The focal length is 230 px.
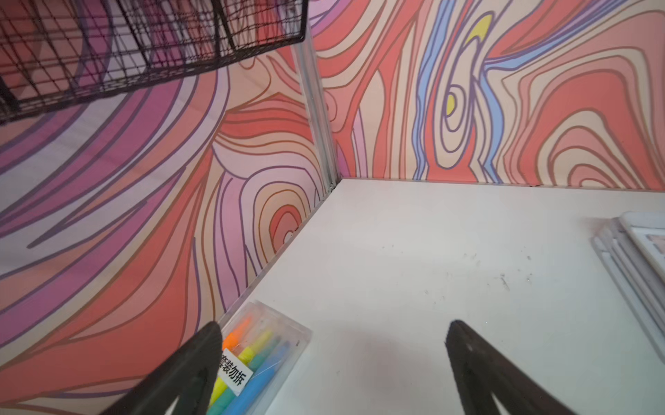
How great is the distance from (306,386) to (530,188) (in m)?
0.43

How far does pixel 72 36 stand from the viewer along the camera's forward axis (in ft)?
0.63

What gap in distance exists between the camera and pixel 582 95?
33.7cm

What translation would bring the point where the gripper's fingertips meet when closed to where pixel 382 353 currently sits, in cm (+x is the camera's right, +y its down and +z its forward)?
(4.9, 9.1, 13.8)

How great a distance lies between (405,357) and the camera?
227mm

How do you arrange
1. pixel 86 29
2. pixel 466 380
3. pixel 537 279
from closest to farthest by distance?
pixel 466 380 < pixel 86 29 < pixel 537 279

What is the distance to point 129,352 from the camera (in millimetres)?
256

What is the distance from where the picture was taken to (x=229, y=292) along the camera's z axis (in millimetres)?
362

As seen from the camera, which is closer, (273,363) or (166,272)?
(273,363)

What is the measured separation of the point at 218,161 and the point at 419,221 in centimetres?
32.1

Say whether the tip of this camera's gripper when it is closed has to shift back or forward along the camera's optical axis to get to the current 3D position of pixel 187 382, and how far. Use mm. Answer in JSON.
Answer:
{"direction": "back", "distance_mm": 21}

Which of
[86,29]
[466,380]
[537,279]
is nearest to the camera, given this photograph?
[466,380]

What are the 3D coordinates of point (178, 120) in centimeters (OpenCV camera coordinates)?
(-18.9, -9.6, 28.4)

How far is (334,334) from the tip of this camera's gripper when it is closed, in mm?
187

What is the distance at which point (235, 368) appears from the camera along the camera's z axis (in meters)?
0.23

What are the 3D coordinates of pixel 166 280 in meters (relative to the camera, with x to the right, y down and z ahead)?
(-0.206, 0.088, 0.284)

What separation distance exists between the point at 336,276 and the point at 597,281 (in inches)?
11.33

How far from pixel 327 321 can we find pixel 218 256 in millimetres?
185

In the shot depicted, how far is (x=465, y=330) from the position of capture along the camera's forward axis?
8.6 cm

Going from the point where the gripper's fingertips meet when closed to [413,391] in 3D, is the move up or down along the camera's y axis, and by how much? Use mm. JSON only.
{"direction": "down", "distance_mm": 104}

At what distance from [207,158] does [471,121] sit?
43.9cm

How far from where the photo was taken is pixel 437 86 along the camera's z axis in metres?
0.41

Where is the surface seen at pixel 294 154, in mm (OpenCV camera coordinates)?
(-80, -95, 470)

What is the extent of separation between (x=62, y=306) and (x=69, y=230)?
65 mm

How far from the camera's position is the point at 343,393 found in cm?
21.4

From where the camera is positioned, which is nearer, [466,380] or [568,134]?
[466,380]

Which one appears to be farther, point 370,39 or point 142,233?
point 370,39
